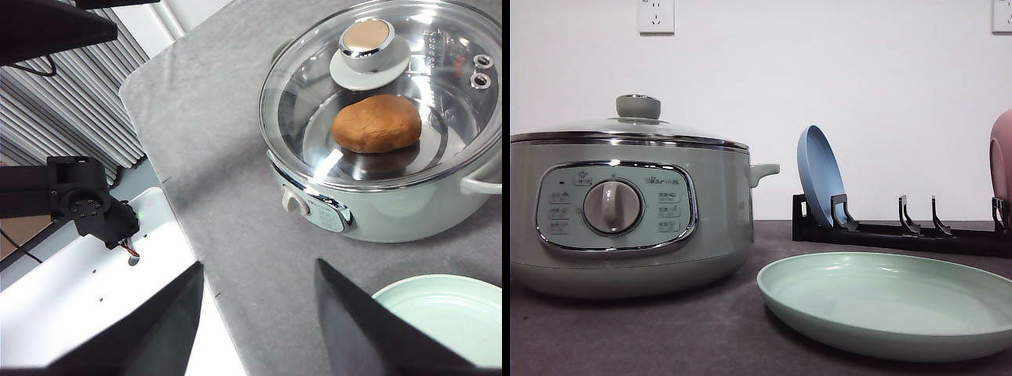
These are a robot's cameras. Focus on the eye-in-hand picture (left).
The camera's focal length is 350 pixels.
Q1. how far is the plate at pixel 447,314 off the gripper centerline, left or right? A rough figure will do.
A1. Something like 18 cm to the right.

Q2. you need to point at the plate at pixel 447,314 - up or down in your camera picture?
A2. Nudge it down.

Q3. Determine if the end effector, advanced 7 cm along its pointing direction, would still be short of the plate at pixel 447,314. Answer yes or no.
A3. yes

